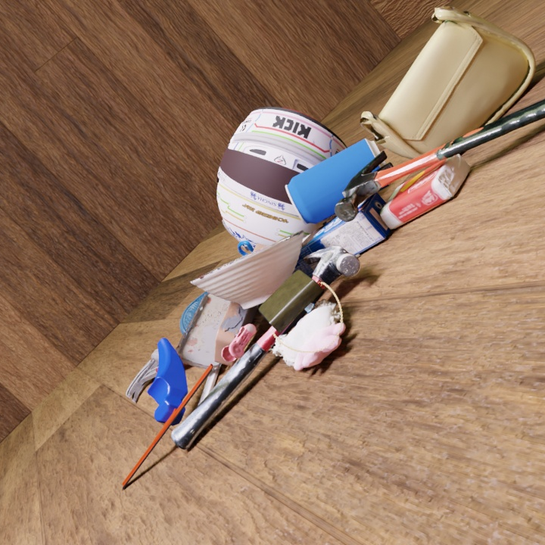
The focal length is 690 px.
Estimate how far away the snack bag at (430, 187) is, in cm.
93.3
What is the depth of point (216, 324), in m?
1.043
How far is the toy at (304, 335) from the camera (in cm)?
78.4
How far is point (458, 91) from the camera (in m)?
0.969
